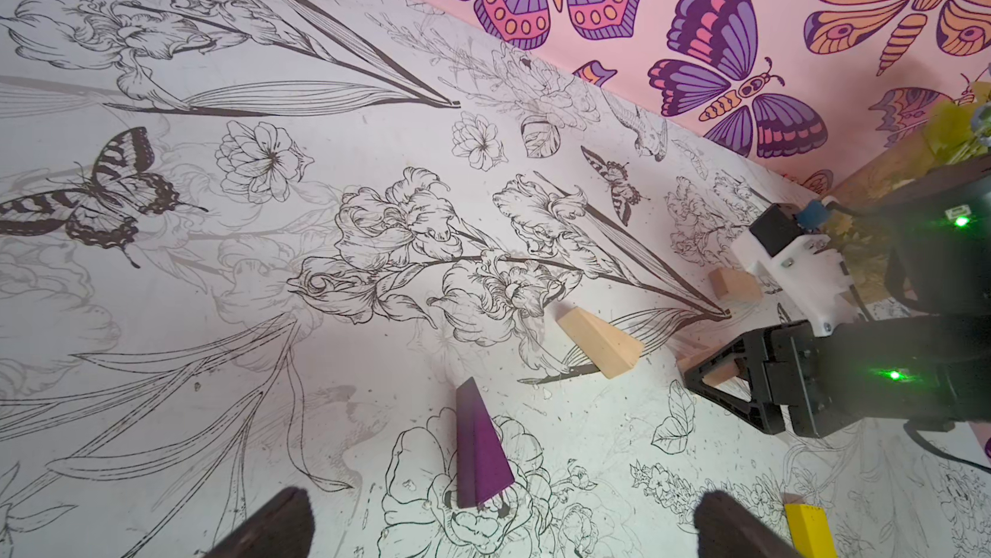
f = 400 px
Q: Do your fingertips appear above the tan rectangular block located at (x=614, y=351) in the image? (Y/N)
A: N
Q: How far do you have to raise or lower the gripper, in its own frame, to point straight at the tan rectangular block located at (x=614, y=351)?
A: down: 8.4 cm
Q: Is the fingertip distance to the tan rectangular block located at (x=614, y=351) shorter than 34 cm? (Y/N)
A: Y
